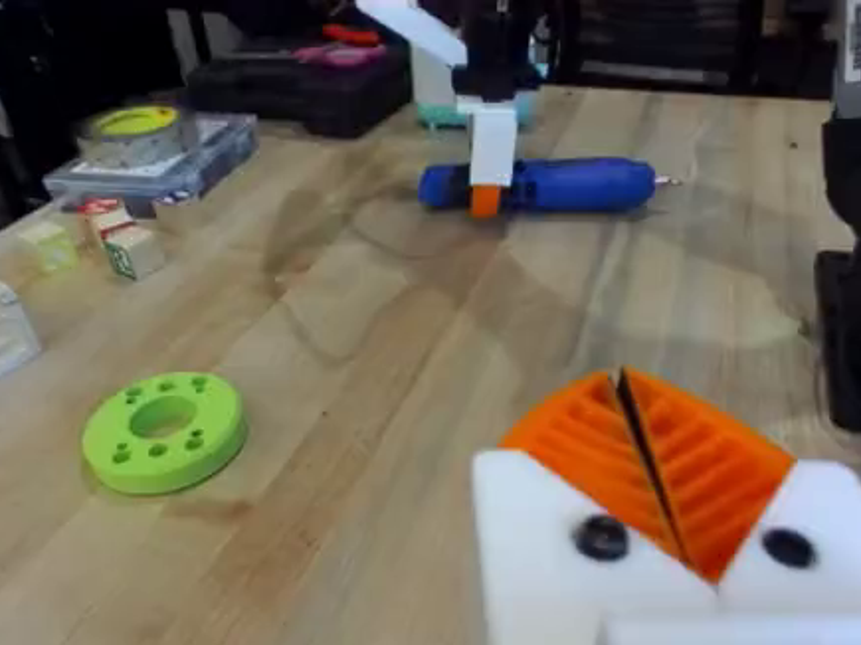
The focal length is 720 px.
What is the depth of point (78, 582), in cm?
34.8
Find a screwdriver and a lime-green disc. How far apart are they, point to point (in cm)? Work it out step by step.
Screwdriver: pixel (571, 184), depth ≈ 61.1 cm
Lime-green disc: pixel (165, 432), depth ≈ 42.7 cm
Offset across the image ≈ 33.4 cm
Depth offset = 61.1 - 42.7 = 18.4 cm
Total distance = √(offset across the image² + depth offset²) = √(33.4² + 18.4²) = 38.1 cm
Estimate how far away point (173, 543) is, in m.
0.36
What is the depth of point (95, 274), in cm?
59.1
